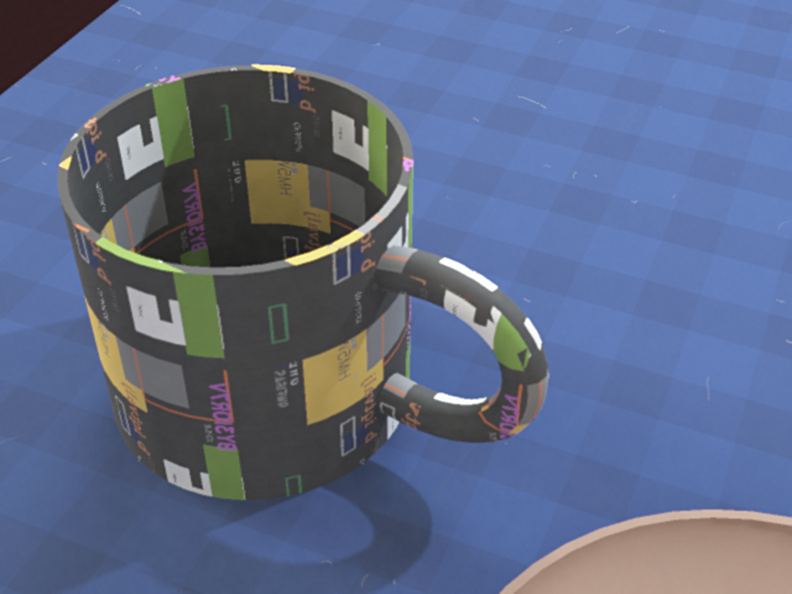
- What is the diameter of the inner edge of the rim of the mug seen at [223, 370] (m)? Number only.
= 0.07
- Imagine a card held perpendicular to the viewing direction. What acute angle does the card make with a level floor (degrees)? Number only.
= 47
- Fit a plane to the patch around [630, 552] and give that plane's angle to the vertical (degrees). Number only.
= 58
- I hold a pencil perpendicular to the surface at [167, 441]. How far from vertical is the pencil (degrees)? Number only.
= 90
